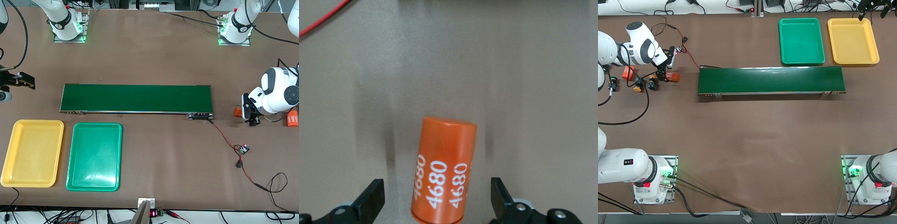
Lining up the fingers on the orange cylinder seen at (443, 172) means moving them 6 millimeters right and 22 millimeters up.
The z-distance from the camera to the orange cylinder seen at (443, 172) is 132 millimeters.
